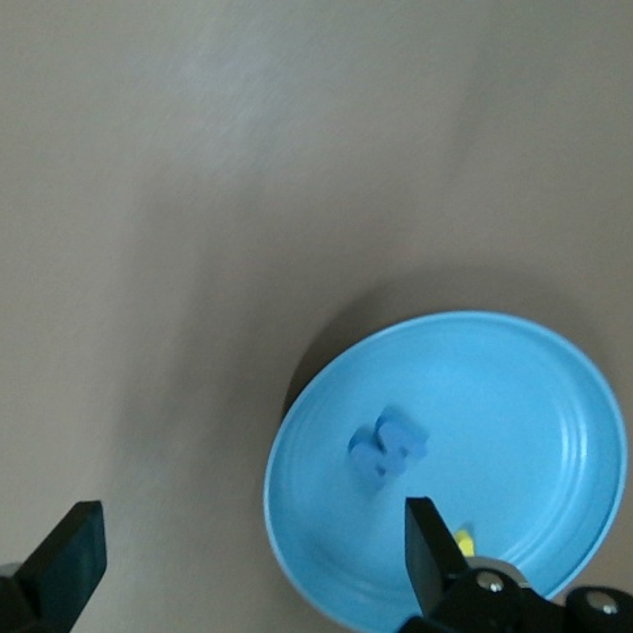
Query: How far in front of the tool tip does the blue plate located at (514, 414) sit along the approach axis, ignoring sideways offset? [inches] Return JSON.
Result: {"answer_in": 4.8}
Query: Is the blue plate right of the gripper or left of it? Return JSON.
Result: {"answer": "right"}
